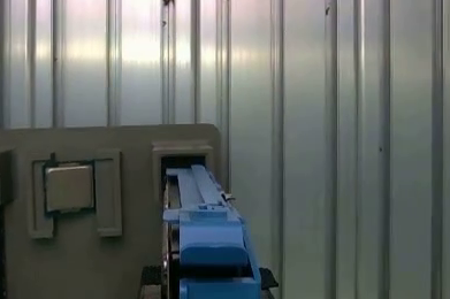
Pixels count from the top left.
The real width of the processor chip located at [71, 190] is roughly 3.3 cm.
The tray located at [121, 291] sits 32.5 cm from the camera.
